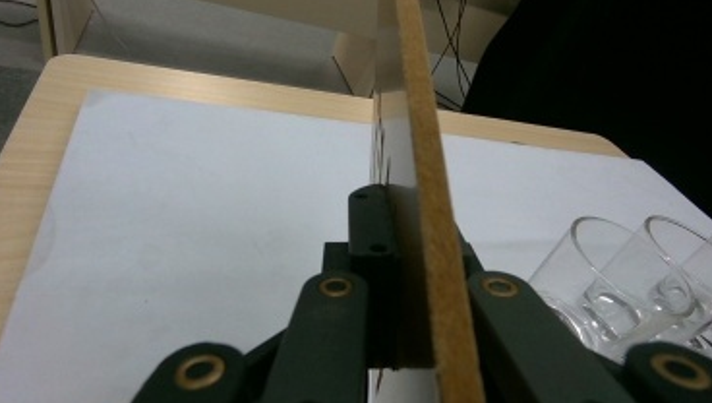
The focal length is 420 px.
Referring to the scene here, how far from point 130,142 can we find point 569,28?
1.514 m

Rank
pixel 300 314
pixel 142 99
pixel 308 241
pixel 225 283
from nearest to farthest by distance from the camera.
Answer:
pixel 300 314
pixel 225 283
pixel 308 241
pixel 142 99

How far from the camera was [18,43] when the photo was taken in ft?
4.796

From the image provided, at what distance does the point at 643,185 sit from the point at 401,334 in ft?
2.048

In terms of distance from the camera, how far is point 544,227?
0.401m

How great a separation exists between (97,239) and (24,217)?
0.059 metres

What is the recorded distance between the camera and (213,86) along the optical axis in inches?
17.23

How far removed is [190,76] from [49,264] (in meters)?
0.272

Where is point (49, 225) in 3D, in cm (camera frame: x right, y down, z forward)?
(-17.4, 1.4, 23.7)

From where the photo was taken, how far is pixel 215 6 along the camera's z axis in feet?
7.536

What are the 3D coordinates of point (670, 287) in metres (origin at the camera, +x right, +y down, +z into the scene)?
(0.188, 0.051, 0.249)

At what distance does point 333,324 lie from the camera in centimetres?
6.4

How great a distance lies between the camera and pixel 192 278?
241mm

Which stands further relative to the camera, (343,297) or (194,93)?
(194,93)

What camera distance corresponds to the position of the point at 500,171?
1.509ft

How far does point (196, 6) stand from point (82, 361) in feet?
7.936

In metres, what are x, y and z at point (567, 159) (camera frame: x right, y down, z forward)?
(0.279, -0.055, 0.548)

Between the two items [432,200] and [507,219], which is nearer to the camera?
[432,200]

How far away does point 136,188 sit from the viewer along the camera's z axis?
0.907ft

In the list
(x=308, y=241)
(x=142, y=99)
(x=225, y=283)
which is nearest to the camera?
(x=225, y=283)

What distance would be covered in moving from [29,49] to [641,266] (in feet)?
6.166

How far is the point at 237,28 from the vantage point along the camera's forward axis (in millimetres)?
2183
